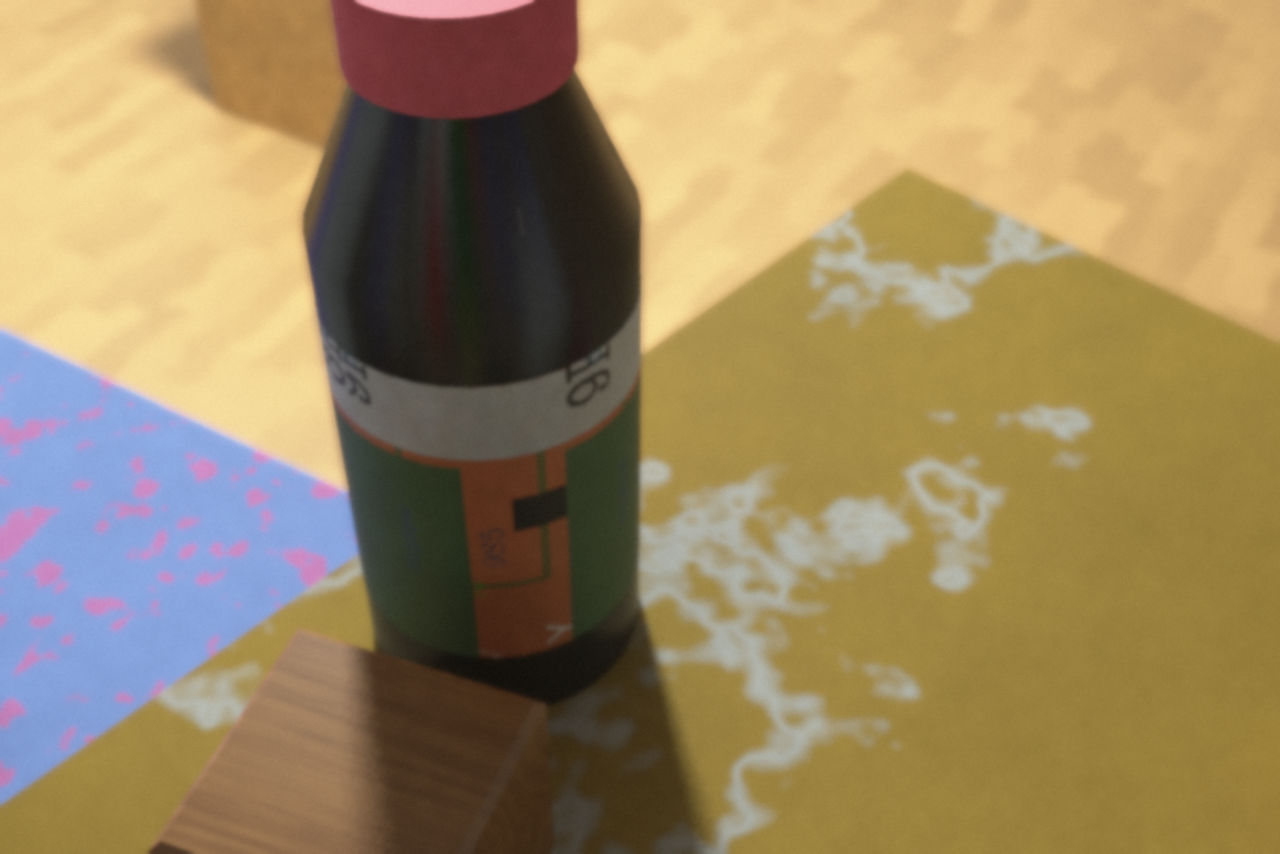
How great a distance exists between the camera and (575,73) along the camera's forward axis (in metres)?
0.194

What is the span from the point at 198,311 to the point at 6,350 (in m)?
1.531

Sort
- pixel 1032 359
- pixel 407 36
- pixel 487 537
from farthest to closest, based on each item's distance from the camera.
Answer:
pixel 1032 359 > pixel 487 537 > pixel 407 36

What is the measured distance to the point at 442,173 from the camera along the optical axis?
0.603 ft

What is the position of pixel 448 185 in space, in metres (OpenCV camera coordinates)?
(-0.023, -0.029, 0.184)

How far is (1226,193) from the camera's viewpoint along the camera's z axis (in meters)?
1.979

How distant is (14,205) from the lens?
194.2 centimetres

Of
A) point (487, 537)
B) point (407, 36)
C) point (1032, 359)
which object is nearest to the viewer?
point (407, 36)

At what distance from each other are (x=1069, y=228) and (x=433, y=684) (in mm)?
1830

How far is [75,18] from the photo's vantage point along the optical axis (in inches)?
90.37

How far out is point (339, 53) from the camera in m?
0.184

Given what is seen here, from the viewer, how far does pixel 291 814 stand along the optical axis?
0.624 feet

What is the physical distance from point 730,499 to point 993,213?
11.2 cm

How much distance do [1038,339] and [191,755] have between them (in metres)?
0.186

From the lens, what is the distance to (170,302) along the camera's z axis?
1.801 m

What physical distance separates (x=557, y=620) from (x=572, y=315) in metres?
0.059

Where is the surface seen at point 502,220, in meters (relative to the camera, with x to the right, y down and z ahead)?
(-0.017, -0.025, 0.187)

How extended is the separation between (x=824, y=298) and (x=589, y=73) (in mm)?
1926

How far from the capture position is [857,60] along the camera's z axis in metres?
2.220

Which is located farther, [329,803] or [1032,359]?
[1032,359]

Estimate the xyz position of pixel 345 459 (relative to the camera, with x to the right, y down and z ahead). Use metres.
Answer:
(-0.044, 0.005, 0.225)

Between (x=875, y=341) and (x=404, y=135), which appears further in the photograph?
(x=875, y=341)
